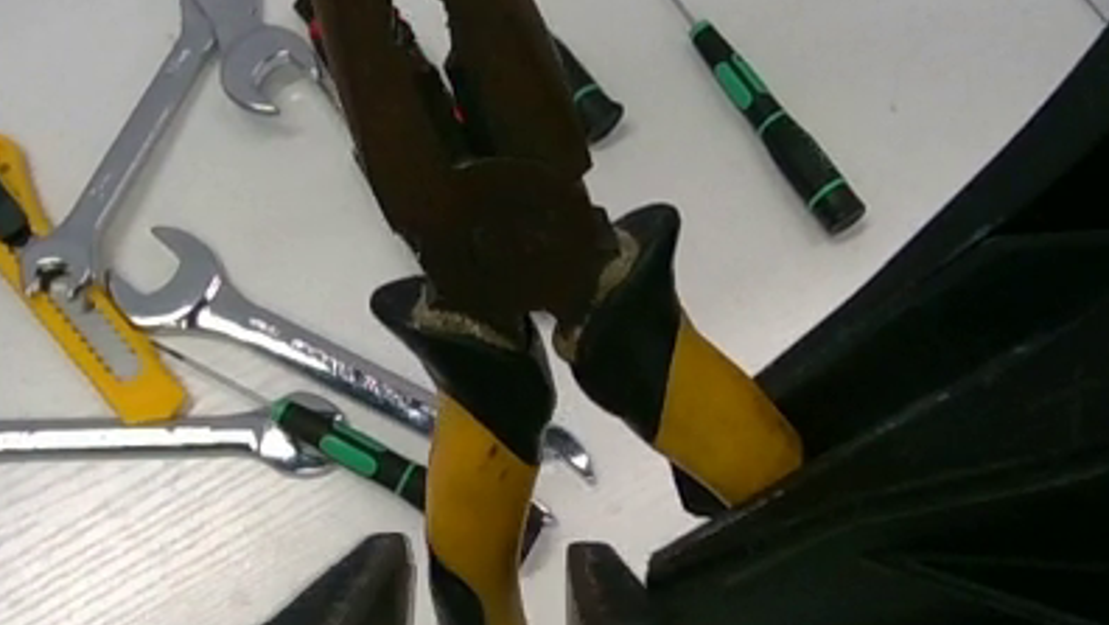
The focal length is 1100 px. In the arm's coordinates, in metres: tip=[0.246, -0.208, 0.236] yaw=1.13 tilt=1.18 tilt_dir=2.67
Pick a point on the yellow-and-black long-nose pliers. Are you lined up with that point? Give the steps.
Yellow-and-black long-nose pliers: pixel (474, 169)
Where the gripper would land if it went straight down: (488, 563)
Error right in the image ≈ -0.004 m
Error up in the image ≈ 0.028 m
Image right, in the arm's axes = (cos(yaw), sin(yaw)) = (cos(1.13), sin(1.13)) = (0.427, 0.904)
Image up, in the arm's axes = (-sin(yaw), cos(yaw)) = (-0.904, 0.427)
Move = error right * image right + error up * image up = -0.004 * (0.427, 0.904) + 0.028 * (-0.904, 0.427) = (-0.027, 0.008) m
Target = tip + move = (0.246, -0.208) + (-0.027, 0.008) = (0.219, -0.200) m
Length of the move = sqrt((-0.027)^2 + 0.008^2) = 0.028 m
Lined up (within 0.02 m)? 0.028 >= 0.02, so no
